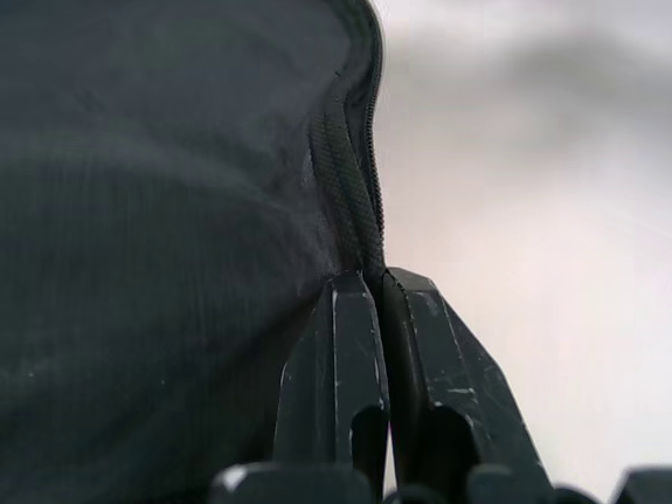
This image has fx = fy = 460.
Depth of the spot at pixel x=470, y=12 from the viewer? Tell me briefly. 10.6 inches from the camera.
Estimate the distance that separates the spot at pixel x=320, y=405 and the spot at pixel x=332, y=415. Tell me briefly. Looks like 0.1 inches.
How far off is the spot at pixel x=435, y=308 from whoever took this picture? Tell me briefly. It's roughly 3.1 inches from the lens.
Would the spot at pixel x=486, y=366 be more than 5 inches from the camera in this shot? no
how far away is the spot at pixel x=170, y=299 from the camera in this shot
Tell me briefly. That's 4.1 inches.
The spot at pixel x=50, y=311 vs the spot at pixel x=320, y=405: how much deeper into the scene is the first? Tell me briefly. Roughly 1.6 inches farther from the camera.
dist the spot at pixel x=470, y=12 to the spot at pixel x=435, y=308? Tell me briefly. Close to 9.9 inches.
